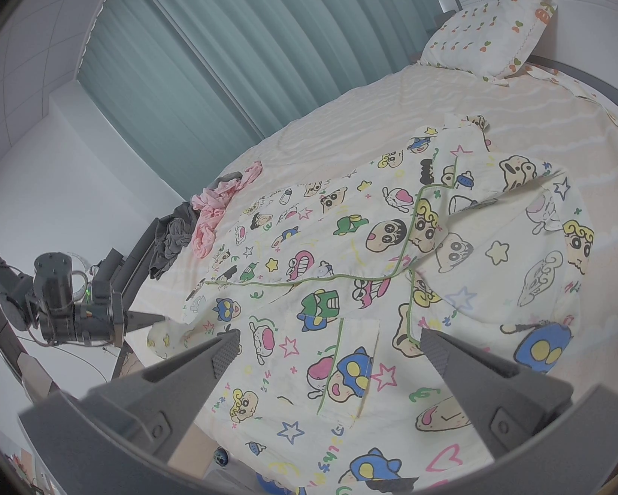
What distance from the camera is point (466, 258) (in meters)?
0.144

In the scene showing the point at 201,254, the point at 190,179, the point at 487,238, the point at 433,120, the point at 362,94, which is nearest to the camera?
the point at 487,238

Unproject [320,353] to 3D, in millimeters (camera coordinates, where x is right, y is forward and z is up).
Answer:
(10, 179, -104)

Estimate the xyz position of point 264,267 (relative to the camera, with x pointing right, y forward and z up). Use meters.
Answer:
(-0.071, 0.311, -0.033)

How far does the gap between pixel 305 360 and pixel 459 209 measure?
0.215 metres

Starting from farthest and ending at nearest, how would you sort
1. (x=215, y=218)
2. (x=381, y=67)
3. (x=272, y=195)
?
(x=381, y=67) → (x=215, y=218) → (x=272, y=195)

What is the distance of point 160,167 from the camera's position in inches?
78.36

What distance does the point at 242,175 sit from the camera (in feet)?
2.604

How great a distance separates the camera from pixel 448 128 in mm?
192

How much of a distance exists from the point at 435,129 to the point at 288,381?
0.430 metres

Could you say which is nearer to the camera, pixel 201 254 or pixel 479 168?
pixel 479 168

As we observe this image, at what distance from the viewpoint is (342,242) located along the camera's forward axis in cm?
24.2

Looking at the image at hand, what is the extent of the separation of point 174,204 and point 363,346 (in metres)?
2.942

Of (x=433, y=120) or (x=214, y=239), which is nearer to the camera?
(x=433, y=120)

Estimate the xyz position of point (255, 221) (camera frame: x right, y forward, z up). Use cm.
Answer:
(-12.0, 42.6, 5.6)

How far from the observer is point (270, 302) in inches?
9.80

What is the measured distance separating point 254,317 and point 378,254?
176mm

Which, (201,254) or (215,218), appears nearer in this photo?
(201,254)

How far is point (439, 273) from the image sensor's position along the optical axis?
157 mm

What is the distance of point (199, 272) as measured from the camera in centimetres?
47.9

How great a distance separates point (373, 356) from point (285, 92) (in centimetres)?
167.8

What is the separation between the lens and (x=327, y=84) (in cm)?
112.4

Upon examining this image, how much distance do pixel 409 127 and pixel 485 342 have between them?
40.3 centimetres
